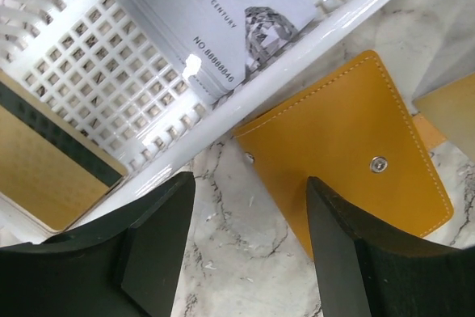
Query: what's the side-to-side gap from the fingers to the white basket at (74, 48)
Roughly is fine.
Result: left 9 cm
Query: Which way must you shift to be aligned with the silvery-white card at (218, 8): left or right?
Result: left
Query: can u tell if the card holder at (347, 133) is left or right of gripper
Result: right
